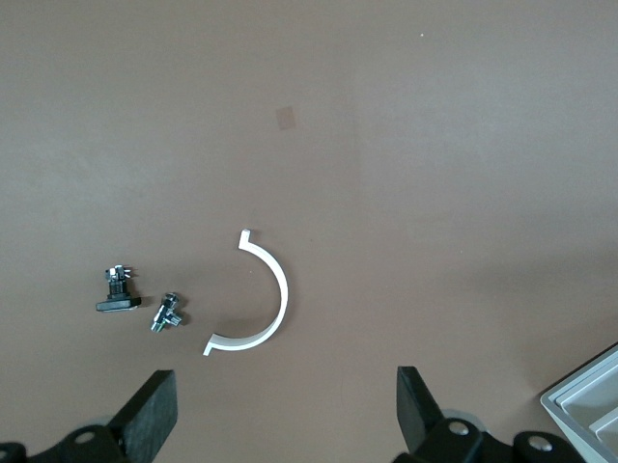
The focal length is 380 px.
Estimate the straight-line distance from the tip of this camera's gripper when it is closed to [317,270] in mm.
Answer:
386

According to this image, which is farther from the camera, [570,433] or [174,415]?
[570,433]

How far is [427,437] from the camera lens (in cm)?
10.4

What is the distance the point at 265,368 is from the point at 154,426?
0.47 meters

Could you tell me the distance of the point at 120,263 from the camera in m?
0.55

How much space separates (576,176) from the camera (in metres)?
0.53

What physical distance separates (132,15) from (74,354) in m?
0.50

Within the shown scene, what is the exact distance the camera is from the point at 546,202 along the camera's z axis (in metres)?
0.53

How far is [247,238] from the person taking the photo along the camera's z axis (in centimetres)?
53.8

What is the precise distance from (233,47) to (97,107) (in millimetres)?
209

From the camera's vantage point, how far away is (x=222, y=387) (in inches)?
22.79

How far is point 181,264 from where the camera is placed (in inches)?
21.72

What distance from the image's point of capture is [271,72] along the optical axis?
0.51 m

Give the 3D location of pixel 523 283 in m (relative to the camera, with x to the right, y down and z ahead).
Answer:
(0.312, 0.070, 0.548)

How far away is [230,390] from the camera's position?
1.901 feet

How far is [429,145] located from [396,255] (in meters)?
0.16

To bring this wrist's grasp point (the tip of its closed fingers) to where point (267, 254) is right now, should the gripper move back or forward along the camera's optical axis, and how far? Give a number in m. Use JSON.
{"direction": "forward", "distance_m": 0.372}

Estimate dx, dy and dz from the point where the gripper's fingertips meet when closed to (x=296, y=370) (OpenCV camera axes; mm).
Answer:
(-13, 145, 409)

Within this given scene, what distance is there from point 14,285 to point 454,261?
2.163 ft

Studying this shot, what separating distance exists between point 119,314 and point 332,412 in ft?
1.18

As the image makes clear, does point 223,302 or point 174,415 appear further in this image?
point 223,302

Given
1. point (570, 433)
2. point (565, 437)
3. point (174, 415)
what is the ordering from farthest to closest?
point (565, 437), point (570, 433), point (174, 415)

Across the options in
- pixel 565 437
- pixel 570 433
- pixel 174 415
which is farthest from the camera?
pixel 565 437

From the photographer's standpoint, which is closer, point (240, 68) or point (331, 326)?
point (240, 68)

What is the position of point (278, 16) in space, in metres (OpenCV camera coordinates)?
(-0.045, -0.295, 0.501)

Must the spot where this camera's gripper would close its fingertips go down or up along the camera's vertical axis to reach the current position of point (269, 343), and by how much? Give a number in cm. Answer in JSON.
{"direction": "down", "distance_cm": 10.2}

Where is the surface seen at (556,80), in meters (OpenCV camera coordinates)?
(0.334, -0.212, 0.507)
